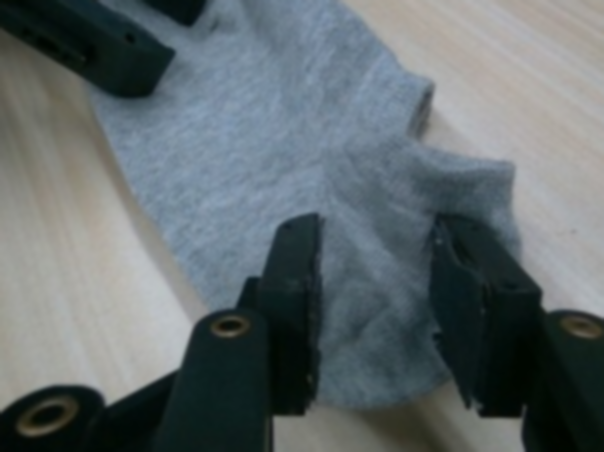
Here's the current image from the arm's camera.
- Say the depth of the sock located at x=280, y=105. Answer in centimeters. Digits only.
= 12.8
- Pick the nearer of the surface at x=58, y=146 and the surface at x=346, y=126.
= surface at x=346, y=126
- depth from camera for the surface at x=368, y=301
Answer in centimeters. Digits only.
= 9.5
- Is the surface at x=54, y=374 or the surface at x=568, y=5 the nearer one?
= surface at x=54, y=374
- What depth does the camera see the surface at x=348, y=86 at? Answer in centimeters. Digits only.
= 11.3
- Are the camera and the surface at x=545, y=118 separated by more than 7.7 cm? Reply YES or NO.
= YES
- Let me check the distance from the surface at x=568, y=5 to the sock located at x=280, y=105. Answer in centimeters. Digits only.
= 10.4
